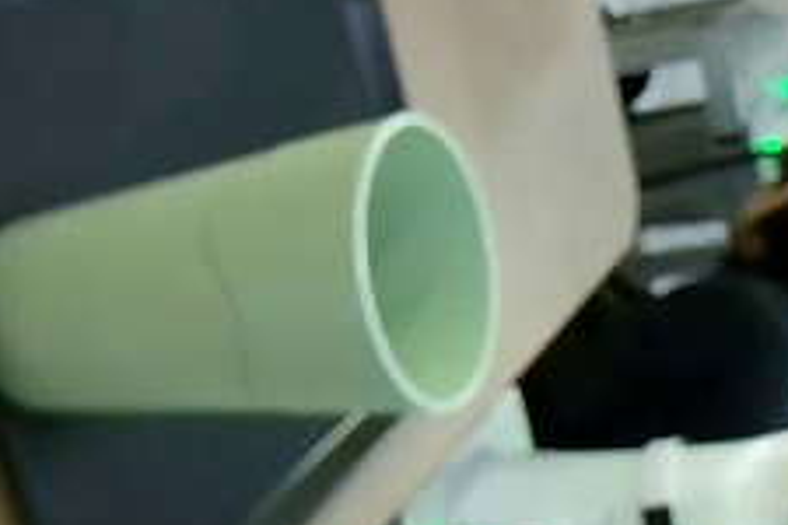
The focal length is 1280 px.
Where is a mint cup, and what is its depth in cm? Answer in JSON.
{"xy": [309, 278], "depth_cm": 33.0}
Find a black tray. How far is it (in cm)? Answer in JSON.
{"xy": [92, 68], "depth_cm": 46.6}
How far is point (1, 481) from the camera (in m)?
0.41
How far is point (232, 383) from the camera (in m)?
0.36
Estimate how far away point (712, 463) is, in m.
0.96
